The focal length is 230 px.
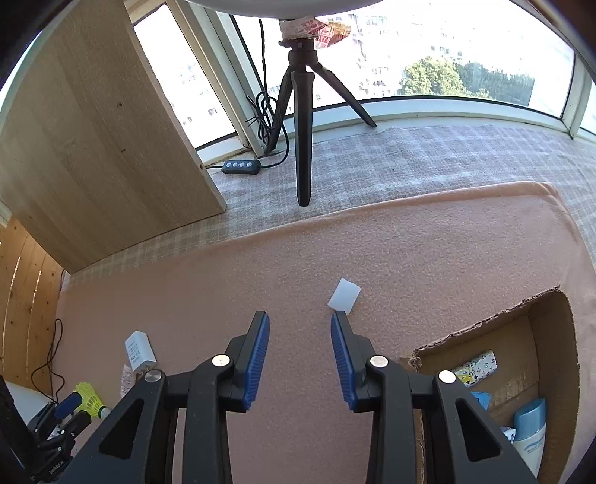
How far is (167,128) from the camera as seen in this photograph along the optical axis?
19.7 cm

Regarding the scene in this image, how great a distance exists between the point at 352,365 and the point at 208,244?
0.870 ft

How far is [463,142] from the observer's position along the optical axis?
0.266m

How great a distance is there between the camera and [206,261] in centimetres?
27.5

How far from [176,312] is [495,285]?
0.370m

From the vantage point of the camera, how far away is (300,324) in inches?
8.41

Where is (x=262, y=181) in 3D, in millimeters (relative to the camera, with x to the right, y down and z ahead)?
(-53, -110, 316)

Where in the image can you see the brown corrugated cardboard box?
(551, 335)

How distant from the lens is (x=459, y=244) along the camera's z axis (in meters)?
0.203

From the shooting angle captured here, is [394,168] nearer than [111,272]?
Yes

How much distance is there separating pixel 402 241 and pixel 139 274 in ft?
1.235

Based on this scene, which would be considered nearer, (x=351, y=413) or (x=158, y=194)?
(x=351, y=413)

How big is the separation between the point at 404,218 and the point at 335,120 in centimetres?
21.5

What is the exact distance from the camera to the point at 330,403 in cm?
17.4

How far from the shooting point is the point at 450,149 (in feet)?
0.871

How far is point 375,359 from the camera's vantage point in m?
0.076

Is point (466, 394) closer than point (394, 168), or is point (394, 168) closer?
point (466, 394)

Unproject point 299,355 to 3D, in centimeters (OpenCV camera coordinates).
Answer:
(0.0, 9.0, 20.1)
